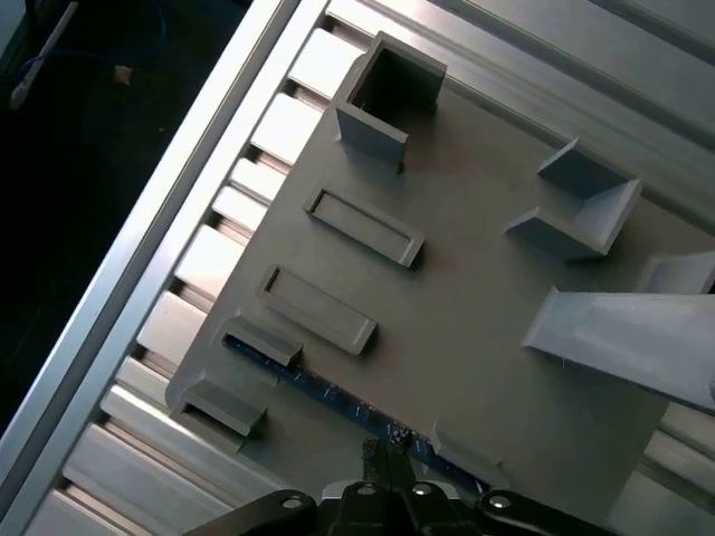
pixel (116, 67) depth:
108 cm
pixel (51, 405) distance from viewpoint:
23 cm
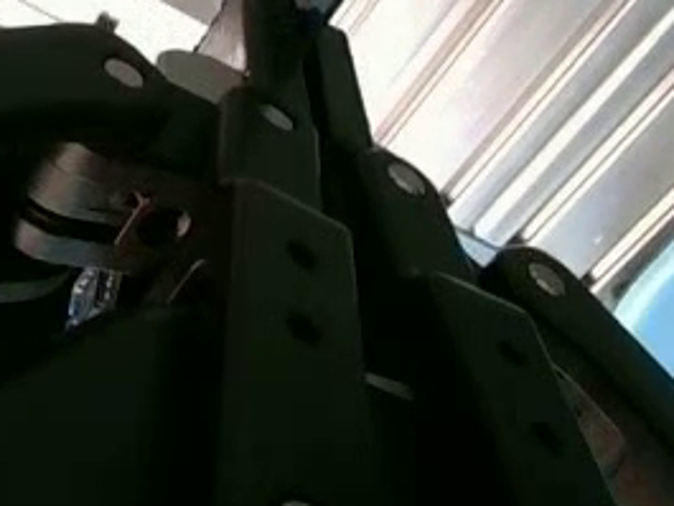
pixel (657, 1) depth:
38 cm
pixel (133, 225) distance from viewpoint:
11 cm
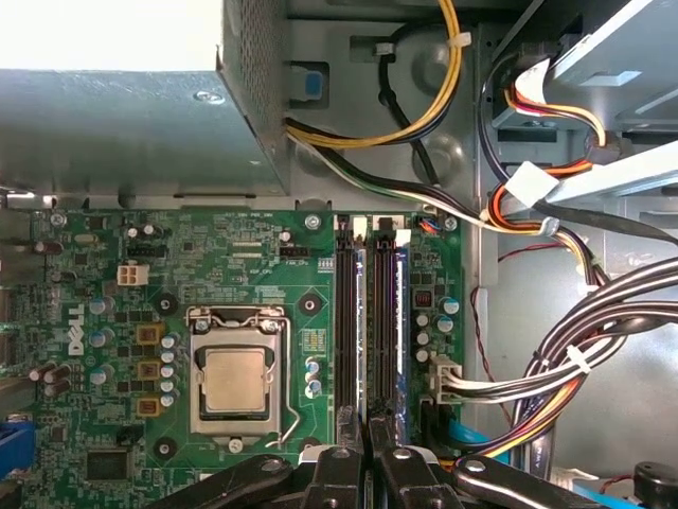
pixel (128, 268) depth:
21 cm
pixel (188, 40) distance from viewpoint:
8 cm
